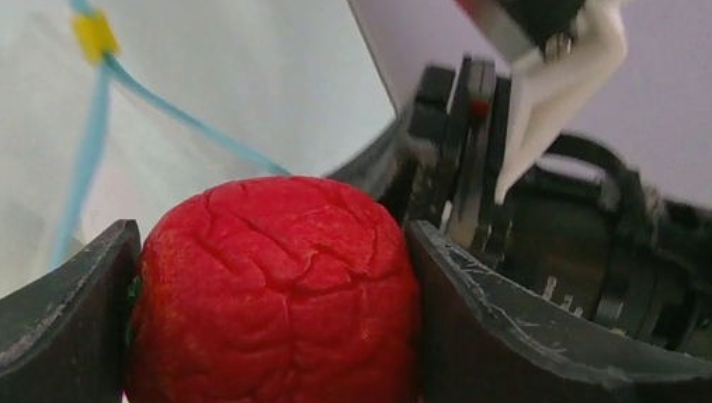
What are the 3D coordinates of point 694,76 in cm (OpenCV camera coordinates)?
(31.3, -11.8, 59.3)

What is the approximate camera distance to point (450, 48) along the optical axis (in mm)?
711

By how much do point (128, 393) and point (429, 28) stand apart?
2.150 feet

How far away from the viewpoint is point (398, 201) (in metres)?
0.192

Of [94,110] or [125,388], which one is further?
[94,110]

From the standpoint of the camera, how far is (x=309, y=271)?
4.51 inches

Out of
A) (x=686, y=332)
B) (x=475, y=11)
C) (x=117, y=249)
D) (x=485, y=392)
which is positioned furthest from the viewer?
(x=686, y=332)

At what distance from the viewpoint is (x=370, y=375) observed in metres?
0.114

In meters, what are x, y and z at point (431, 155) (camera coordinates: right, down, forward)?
(0.021, -0.013, 0.175)

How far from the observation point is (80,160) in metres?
0.416

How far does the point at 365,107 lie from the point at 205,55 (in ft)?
0.695

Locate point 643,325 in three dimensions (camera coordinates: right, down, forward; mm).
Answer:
(85, 36, 193)

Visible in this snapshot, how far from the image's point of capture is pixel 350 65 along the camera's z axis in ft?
2.154

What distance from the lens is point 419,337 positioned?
12.4 centimetres

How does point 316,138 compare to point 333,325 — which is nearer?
point 333,325

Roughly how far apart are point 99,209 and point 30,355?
1.243 ft

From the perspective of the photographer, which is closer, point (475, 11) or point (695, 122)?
point (475, 11)

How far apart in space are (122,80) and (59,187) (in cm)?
9.9

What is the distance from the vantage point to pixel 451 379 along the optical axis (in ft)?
0.367

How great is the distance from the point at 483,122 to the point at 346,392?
10.3cm

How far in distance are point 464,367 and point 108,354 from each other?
6.2cm

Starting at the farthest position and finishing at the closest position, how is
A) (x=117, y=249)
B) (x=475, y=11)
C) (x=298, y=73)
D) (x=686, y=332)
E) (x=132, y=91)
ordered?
(x=298, y=73)
(x=132, y=91)
(x=686, y=332)
(x=475, y=11)
(x=117, y=249)

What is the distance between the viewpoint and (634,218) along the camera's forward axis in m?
0.194
